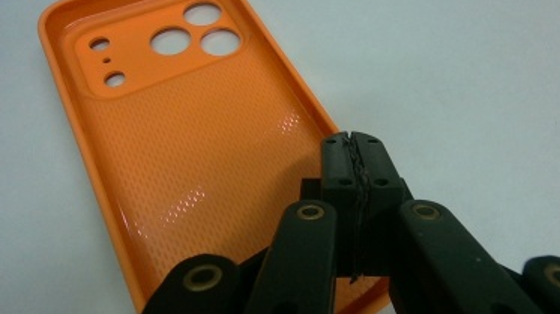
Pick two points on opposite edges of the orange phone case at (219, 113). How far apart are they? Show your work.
Real size ≈ 7.6 cm
Edges: (84, 161), (304, 83)
Size in the image = √((304 − 84)² + (161 − 83)²) = 233 px
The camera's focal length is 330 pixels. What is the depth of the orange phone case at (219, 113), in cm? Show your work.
Distance from the camera = focal length × real size ÷ size in the image = 330 × 7.6 ÷ 233 = 10.8 cm
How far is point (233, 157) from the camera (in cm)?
11.4
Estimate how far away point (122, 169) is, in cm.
10.9
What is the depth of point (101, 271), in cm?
9.5
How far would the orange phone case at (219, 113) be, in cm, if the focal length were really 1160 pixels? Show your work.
Distance from the camera = focal length × real size ÷ size in the image = 1160 × 7.6 ÷ 233 = 37.8 cm
